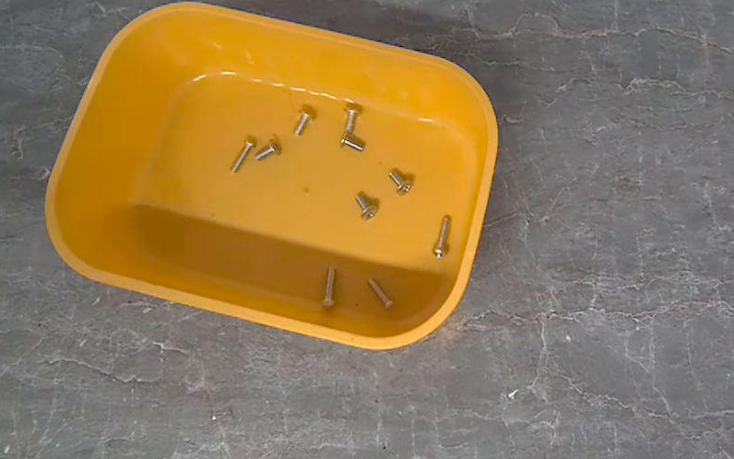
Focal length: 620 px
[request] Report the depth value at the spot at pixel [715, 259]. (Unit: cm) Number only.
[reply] 37.6
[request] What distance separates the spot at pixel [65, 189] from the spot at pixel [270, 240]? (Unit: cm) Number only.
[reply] 11.6
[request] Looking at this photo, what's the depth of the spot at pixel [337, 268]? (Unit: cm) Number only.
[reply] 42.0
